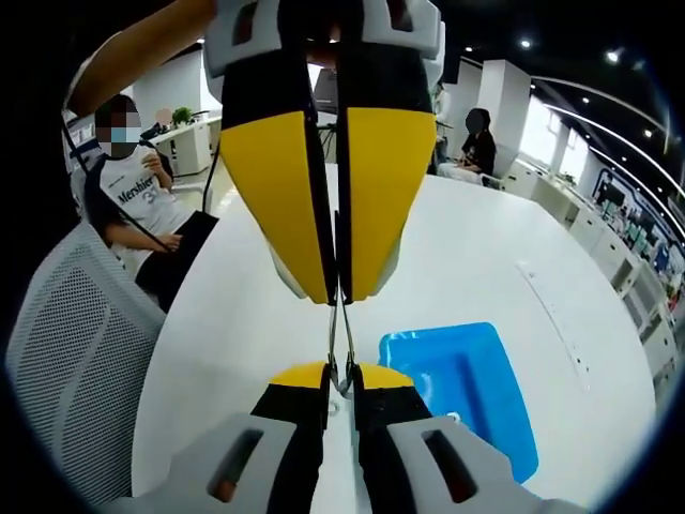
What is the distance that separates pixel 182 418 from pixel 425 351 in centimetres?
24.3

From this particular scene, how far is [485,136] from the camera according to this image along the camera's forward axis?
1.563 m

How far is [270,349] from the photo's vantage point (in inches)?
8.11

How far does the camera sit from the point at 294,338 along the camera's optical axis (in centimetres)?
21.9

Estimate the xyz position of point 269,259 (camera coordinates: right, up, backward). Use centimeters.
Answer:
(-10.7, 0.4, -30.6)

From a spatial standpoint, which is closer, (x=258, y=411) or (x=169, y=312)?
(x=258, y=411)

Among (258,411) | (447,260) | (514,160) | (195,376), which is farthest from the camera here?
(514,160)

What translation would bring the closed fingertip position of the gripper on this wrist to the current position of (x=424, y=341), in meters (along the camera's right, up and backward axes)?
(0.065, -0.007, -0.055)

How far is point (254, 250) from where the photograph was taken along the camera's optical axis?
0.318 meters

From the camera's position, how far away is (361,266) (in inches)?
2.17

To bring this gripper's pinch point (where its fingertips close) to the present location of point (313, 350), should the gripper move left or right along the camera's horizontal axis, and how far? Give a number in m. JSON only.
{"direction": "left", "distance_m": 0.036}

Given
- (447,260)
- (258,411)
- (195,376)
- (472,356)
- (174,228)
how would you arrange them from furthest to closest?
(174,228) > (447,260) > (472,356) > (195,376) > (258,411)

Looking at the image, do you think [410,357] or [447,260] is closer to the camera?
[410,357]

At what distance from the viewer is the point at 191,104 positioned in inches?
109.90

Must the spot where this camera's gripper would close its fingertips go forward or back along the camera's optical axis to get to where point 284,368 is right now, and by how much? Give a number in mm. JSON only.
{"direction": "forward", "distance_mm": 67}

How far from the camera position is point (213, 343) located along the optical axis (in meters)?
0.199

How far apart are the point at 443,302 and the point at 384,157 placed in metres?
0.270

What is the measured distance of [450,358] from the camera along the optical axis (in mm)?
209

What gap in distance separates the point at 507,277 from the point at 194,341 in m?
0.472

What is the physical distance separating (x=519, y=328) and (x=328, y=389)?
0.303 metres

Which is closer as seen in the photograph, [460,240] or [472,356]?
[472,356]

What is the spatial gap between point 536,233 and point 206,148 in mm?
3807

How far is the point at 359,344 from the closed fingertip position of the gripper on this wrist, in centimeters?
10.0

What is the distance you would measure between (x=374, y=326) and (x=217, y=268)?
0.222 m

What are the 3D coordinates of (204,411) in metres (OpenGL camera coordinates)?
(-0.127, -0.136, -0.142)

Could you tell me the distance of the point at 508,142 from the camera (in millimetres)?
2848

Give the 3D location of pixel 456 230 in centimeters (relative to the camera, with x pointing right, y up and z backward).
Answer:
(22.7, 6.4, -42.0)
